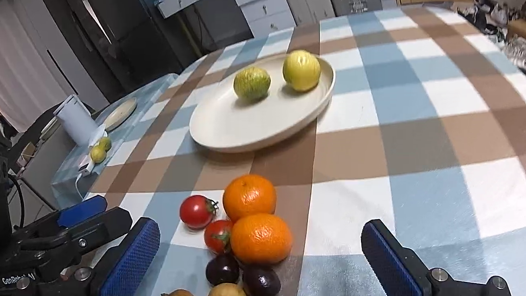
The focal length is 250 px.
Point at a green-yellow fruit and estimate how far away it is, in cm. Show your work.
Location: (300, 70)
Endpoints: (282, 71), (320, 71)
Size in pixels = 320 - 282 = 38 px
Actual size: about 4.6 cm
Distance = focal length * actual size / size in pixels = 250 * 4.6 / 38 = 30.3 cm
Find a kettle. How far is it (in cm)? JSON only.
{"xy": [77, 121], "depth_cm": 91.0}
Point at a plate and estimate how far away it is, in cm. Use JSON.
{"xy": [224, 123], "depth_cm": 32.8}
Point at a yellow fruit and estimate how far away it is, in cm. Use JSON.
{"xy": [97, 154], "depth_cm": 66.3}
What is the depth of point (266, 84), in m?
0.31
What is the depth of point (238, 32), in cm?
221.8
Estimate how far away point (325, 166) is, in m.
0.21
